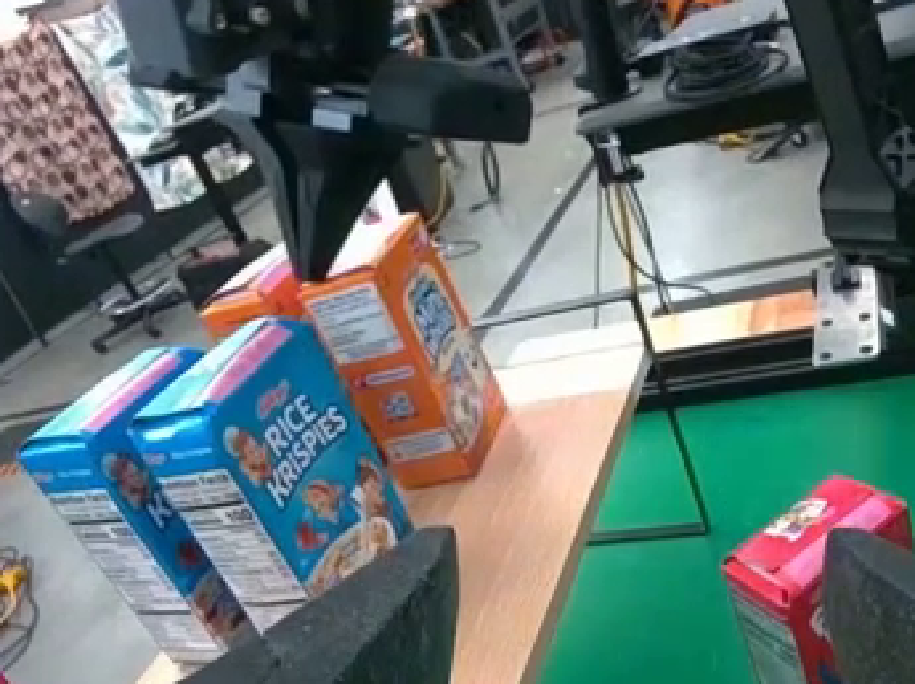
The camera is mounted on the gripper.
[request] Approach-axis distance from fingertips to the red box at pixel (773, 568), please. Report lengths in millimeters. Tell me briefly.
[reply] 207 mm along the approach axis.
[request] How far in front of the tool tip does the orange box at pixel (388, 316) sit along the tool axis, ignoring sideways offset? Report lengths in millimeters. Tell me briefly.
[reply] Roughly 291 mm.
[request] Please say whether the orange box at pixel (388, 316) lies to the right of the robot's hand. Return a boolean.
[reply] false
[request] Quick one: in the hand's frame, is the red box at pixel (773, 568) up or down from the tool line, and how far? Report lengths in millimeters. Tell me briefly.
[reply] The red box at pixel (773, 568) is 121 mm down.
[request] The red box at pixel (773, 568) is on the left or the right of the end effector? Tell me briefly.
[reply] Right for the red box at pixel (773, 568).
